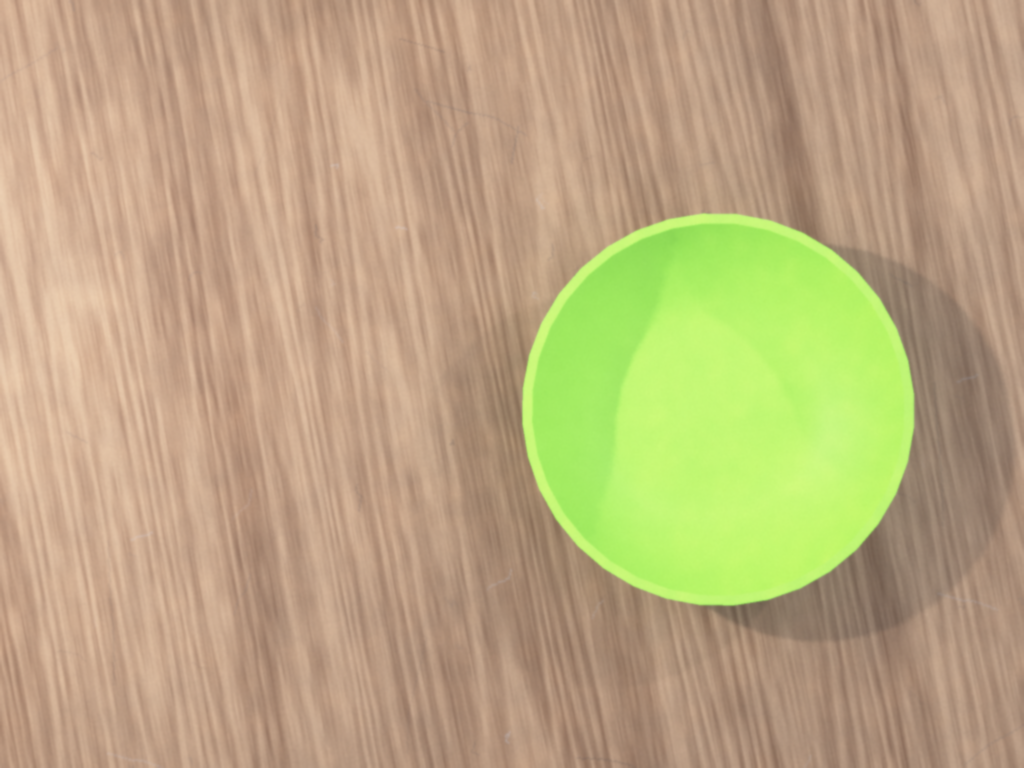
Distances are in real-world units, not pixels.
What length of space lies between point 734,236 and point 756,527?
3.88 inches

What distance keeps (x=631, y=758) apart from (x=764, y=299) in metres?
0.164

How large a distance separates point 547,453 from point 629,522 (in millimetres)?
38

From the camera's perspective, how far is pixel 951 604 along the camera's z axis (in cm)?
47.4

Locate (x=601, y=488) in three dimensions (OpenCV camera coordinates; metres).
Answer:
(0.030, 0.035, 0.465)

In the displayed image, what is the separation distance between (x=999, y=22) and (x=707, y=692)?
25.5cm

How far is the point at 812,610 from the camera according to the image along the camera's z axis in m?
0.474

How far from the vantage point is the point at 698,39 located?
1.579ft

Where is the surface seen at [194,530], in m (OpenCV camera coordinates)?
(-0.110, 0.051, 0.475)

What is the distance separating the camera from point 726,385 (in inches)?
18.61

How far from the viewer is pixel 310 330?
0.477m

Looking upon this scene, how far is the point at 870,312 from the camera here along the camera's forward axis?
0.450 metres

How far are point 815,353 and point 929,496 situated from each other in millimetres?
64

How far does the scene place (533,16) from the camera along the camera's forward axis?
481 millimetres

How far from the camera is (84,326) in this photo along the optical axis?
1.566 feet

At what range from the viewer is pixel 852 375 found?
463mm

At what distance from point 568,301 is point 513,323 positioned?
0.112 ft

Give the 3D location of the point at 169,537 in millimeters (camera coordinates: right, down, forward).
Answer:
(-118, 53, 475)
